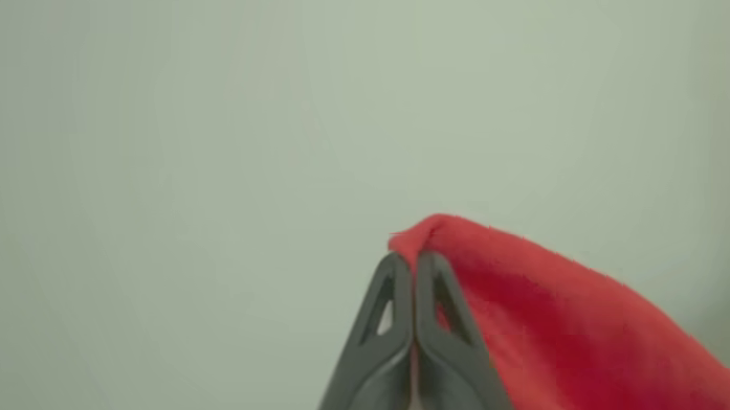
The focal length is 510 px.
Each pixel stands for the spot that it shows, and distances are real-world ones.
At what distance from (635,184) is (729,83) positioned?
0.899ft

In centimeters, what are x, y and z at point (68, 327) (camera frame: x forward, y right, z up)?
(66.5, -36.9, -15.4)

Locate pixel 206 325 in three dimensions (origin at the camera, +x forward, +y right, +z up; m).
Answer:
(0.724, -0.217, -0.167)

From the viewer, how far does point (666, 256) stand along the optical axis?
102.8 centimetres

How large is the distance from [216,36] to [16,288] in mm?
401

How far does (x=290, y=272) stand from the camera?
0.763 metres

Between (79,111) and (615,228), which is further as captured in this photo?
(615,228)

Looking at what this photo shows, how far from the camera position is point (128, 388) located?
0.690 meters

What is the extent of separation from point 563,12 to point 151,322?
83.1 cm

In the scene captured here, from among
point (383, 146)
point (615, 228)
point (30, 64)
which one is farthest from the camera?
point (615, 228)

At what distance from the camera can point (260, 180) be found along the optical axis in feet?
2.440

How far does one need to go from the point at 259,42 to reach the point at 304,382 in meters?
0.498

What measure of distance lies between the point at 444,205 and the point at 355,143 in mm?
167

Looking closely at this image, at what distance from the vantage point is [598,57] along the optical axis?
92.3 centimetres

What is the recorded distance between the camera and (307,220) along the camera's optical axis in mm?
768

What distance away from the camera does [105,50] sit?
0.671m

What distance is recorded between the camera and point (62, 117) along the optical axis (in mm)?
658

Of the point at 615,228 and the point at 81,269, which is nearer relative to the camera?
the point at 81,269

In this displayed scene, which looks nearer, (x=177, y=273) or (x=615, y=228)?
(x=177, y=273)

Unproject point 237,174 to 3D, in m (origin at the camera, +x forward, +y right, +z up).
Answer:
(0.732, -0.174, 0.043)

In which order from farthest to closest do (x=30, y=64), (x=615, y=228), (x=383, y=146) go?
(x=615, y=228) → (x=383, y=146) → (x=30, y=64)

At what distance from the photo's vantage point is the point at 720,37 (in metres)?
0.966

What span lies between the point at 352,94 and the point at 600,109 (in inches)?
19.31
